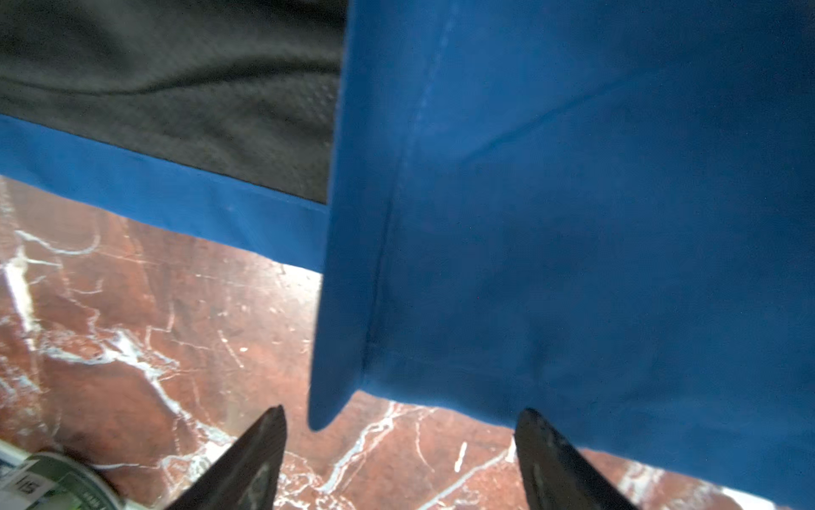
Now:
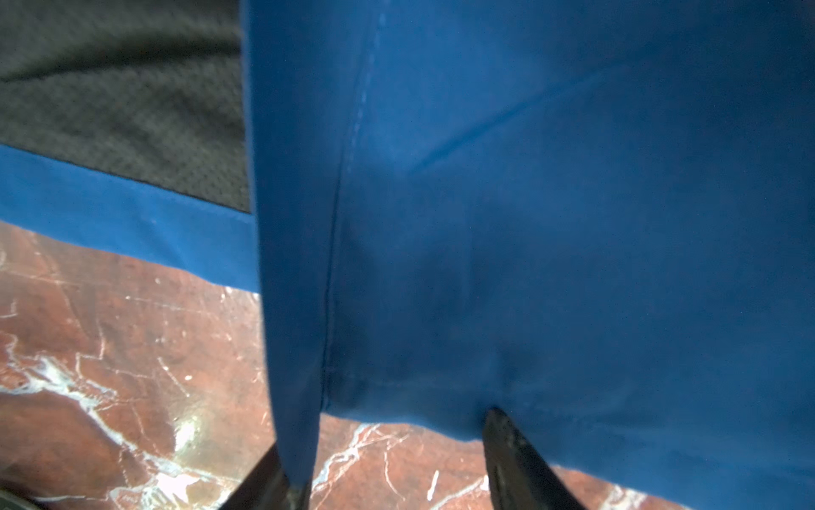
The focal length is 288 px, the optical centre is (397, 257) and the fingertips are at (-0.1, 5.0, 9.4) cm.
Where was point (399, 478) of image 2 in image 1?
[429, 449]
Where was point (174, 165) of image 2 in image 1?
[254, 161]
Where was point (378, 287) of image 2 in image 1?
[423, 263]
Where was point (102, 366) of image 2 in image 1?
[169, 338]
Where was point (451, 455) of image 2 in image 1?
[479, 426]
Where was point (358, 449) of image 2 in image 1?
[392, 420]
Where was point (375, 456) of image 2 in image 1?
[408, 427]
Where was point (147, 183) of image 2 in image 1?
[229, 176]
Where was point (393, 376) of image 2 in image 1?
[430, 356]
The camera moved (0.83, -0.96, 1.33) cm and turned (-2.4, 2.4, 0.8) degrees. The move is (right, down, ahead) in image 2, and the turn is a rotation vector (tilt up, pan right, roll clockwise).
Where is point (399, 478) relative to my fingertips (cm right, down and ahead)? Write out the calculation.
Same point in image 1: (429, 449)
Lens distortion: small
With the camera's turn undone = (429, 449) rotated by (2.4, -2.4, -0.8) degrees = (419, 431)
Parallax in y = 431 - 478 = -47 px
Pixels from centre = 431 - 257 = 174 px
Depth = (focal length × move down - pixels from centre × move ahead) / parallax = (288 × (-0.96) - 174 × 1.33) / (-47) = (-276.48 - 231.42) / (-47) = -507.9 / (-47) = 10.8 cm
Right of the camera ≈ 0.1 cm
Down from the camera ≈ 7.8 cm
From the fingertips = (right, down, depth) - fingertips = (0.1, 7.8, 10.8) - (-0.1, 5.0, 9.4) = (0.2, 2.8, 1.4) cm
Between the fingers? no
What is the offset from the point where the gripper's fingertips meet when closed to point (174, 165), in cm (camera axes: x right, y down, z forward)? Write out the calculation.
Same point in image 1: (254, 161)
Lens distortion: small
With the camera's turn undone = (254, 161) rotated by (2.4, -2.4, -0.8) degrees = (235, 147)
Parallax in x = 235 - 174 = 61 px
Pixels from centre = 235 - 397 = -162 px
Depth = (focal length × move right - pixels from centre × move ahead) / parallax = (288 × 0.83 - (-162) × 1.33) / 61 = (239.04 - (-215.46)) / 61 = 454.5 / 61 = 7.5 cm
Right of the camera ≈ -5.8 cm
Down from the camera ≈ -2.2 cm
From the fingertips = (right, down, depth) - fingertips = (-5.8, -2.2, 7.5) - (-0.1, 5.0, 9.4) = (-5.7, -7.2, -1.9) cm
Between the fingers? no
